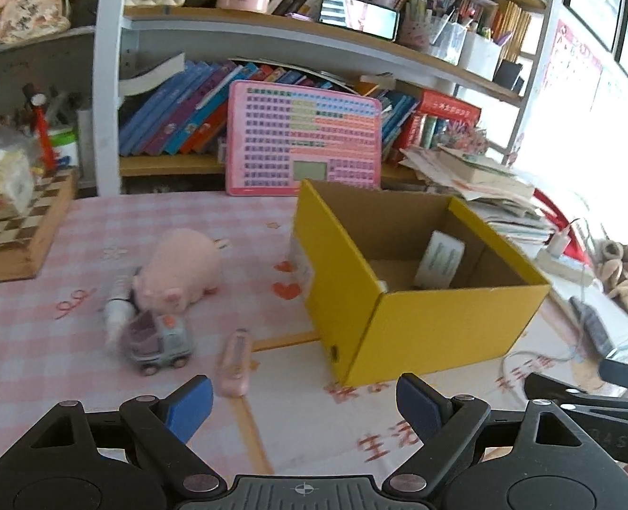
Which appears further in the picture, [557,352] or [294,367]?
[557,352]

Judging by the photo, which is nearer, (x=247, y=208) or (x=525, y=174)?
(x=247, y=208)

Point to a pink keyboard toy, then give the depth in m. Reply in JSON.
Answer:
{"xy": [303, 141], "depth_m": 0.656}

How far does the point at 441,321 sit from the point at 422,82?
906mm

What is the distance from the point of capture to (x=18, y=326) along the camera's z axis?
282 millimetres

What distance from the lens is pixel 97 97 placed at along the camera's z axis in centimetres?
45.4

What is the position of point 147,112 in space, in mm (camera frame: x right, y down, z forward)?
(-312, -281, 582)

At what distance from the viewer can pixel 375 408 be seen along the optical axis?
30.4 centimetres

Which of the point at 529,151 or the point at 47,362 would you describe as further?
the point at 529,151

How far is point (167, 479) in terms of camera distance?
56 millimetres

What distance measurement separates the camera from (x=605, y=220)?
1474 mm

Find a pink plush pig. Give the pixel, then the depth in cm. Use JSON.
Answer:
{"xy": [182, 271], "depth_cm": 33.0}

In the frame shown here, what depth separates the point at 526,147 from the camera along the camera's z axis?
1.27 m

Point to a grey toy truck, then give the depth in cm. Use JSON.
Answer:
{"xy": [159, 340], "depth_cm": 27.7}

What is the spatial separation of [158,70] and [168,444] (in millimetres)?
619

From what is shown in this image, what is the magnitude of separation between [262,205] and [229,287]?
235 millimetres

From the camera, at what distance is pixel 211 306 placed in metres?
0.38

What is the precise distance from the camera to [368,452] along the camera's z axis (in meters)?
0.26

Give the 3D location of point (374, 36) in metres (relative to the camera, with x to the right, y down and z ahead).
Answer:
(0.118, -0.433, 0.590)

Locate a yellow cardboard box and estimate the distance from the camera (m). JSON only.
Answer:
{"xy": [438, 328], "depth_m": 0.303}

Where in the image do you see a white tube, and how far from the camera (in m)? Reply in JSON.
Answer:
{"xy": [118, 306], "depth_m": 0.306}

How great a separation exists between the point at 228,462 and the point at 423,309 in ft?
0.66

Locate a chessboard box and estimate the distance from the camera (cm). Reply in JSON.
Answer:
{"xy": [7, 243], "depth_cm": 31.8}
